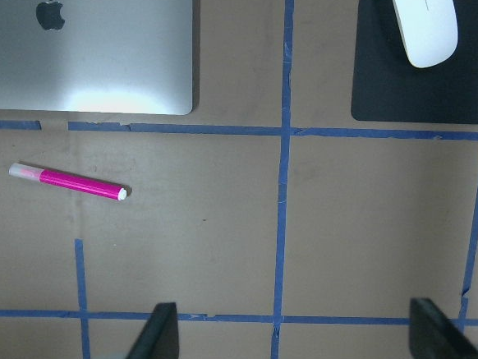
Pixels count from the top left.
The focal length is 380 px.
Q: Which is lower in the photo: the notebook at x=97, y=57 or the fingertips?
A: The fingertips
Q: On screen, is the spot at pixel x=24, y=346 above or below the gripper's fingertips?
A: Below
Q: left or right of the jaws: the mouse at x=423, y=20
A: Right
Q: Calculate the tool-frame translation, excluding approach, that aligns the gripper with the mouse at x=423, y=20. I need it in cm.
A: Right 15.4 cm, up 18.8 cm
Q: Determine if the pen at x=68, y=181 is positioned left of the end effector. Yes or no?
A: Yes
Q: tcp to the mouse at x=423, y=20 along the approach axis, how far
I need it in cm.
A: 25.9 cm
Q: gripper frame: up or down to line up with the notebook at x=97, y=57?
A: Up
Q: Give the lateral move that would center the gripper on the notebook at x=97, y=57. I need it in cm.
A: Left 19.3 cm
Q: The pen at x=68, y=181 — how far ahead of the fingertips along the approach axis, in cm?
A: 28.2 cm
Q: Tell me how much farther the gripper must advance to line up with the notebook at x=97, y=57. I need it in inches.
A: 10.8 in
